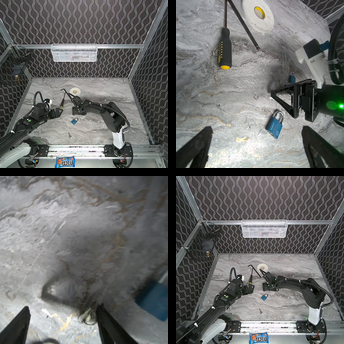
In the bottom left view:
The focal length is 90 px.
What's the depth to pixel x=25, y=337? 7.4 centimeters
Depth of pixel x=38, y=185 from the viewer? 8.4 centimeters
depth from camera for pixel x=141, y=246 9.5 centimeters
Depth estimate for pixel x=161, y=306, please. 9.1 centimeters
Estimate the camera's range to pixel x=143, y=242. 9.4 centimeters
